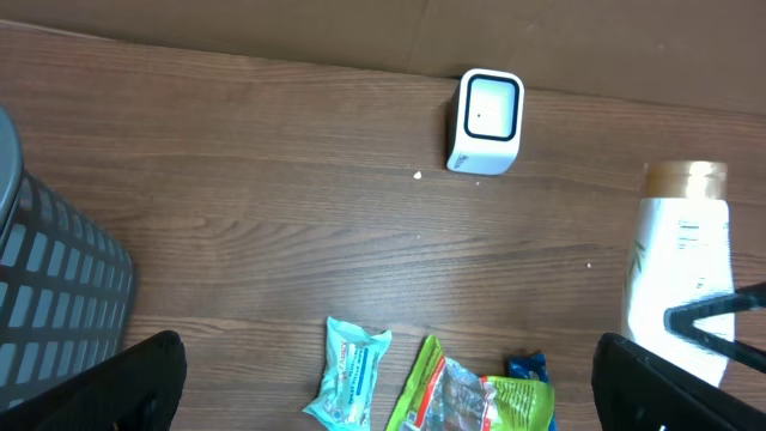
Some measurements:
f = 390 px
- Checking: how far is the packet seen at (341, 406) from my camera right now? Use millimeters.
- 419 mm
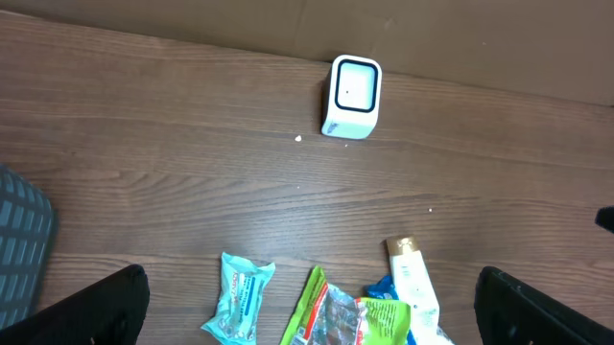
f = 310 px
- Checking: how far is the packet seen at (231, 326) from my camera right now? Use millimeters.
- 412 mm
